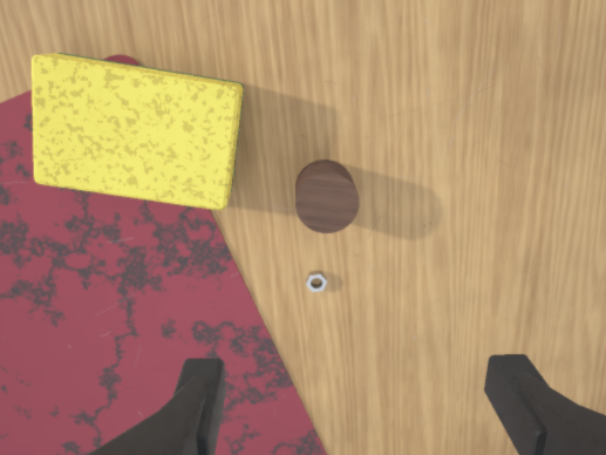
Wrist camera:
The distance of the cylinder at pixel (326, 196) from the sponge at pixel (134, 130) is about 12 centimetres.
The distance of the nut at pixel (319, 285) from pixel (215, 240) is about 8 centimetres.
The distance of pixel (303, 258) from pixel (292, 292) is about 3 centimetres.
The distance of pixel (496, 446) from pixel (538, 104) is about 27 centimetres.
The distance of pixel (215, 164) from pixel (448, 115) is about 15 centimetres.
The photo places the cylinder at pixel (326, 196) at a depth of 29 centimetres.
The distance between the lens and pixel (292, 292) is 35 centimetres.
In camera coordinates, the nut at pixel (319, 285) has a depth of 35 centimetres.
